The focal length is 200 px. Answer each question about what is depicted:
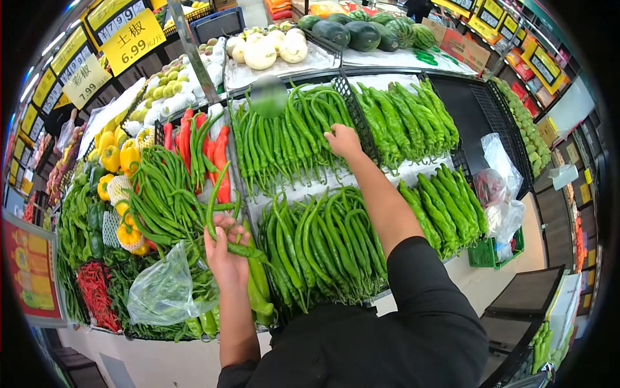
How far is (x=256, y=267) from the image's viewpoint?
479mm

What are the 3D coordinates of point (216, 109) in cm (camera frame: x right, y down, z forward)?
(-31.3, -31.1, 58.9)

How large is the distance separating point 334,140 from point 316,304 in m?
0.418

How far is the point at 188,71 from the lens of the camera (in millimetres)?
644

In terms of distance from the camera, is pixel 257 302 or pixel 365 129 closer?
pixel 257 302

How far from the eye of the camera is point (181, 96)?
1.936ft

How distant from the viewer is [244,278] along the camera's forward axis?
33.6cm

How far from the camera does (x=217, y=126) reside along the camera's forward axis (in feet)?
1.937

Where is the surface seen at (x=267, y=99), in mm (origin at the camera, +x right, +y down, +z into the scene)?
(-131, -327, 583)

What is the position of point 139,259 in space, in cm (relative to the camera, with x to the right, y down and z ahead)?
(-56.1, 20.1, 46.5)

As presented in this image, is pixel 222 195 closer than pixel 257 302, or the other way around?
pixel 257 302

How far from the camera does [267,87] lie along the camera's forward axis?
589 millimetres

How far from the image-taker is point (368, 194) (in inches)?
15.52

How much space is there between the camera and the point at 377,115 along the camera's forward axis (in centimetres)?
55.1

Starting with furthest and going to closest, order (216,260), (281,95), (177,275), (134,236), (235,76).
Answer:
1. (235,76)
2. (281,95)
3. (134,236)
4. (177,275)
5. (216,260)

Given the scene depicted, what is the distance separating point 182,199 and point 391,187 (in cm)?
54.1

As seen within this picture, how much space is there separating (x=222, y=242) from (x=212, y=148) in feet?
1.178

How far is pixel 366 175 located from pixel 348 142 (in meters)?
0.111

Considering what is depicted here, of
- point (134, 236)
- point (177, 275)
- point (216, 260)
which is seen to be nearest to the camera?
point (216, 260)

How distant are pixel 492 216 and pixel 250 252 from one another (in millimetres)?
907

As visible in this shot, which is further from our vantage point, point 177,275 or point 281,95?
point 281,95

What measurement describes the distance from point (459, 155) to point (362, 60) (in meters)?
0.646

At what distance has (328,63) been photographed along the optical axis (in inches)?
29.61
